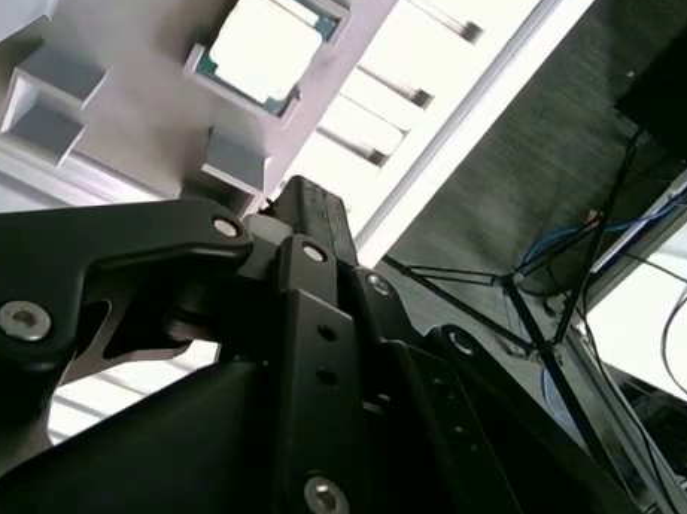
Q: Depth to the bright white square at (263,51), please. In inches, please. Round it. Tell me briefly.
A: Close to 11 in.
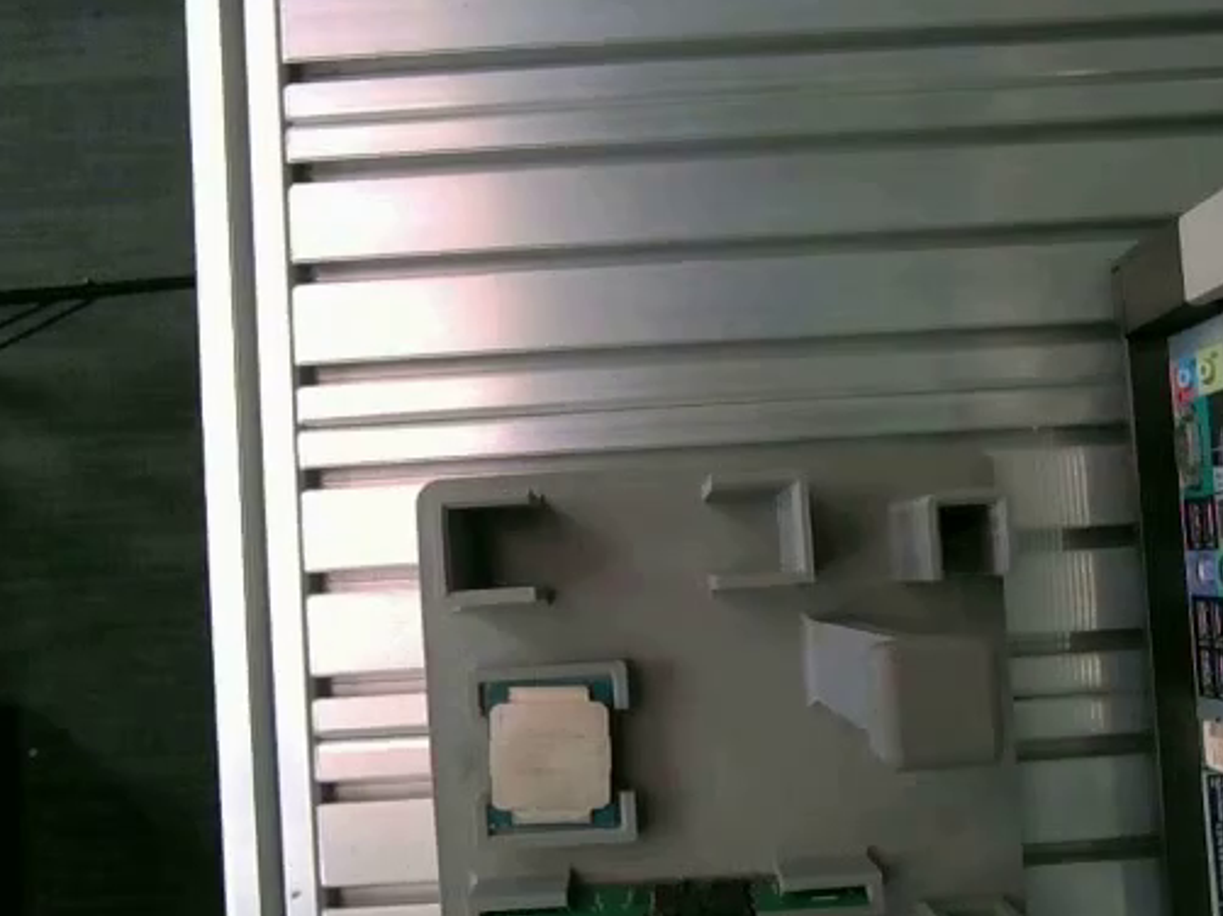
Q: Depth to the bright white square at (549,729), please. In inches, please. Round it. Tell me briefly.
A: Close to 14 in.
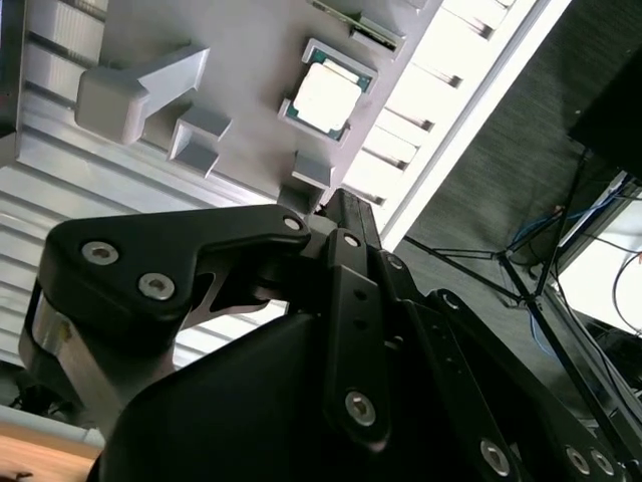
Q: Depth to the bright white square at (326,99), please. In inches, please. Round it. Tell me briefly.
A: Close to 12 in.
